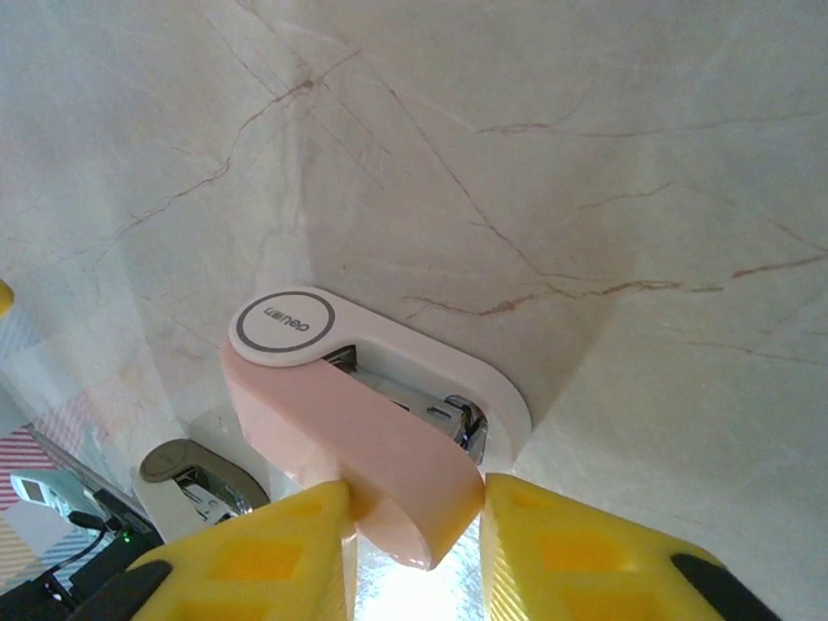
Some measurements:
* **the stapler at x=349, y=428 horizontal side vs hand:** left
